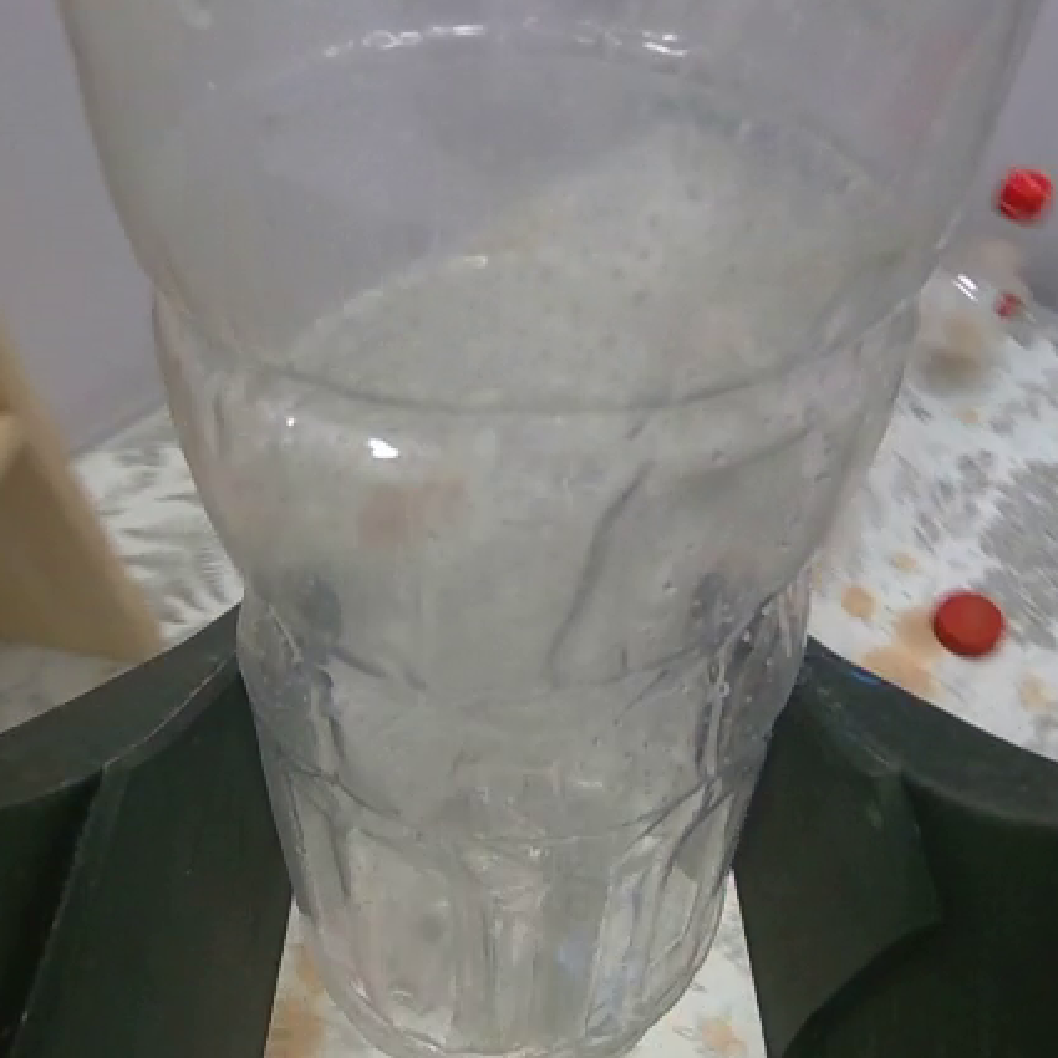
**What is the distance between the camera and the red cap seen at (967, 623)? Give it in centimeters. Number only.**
56

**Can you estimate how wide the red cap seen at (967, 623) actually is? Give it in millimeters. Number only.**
38

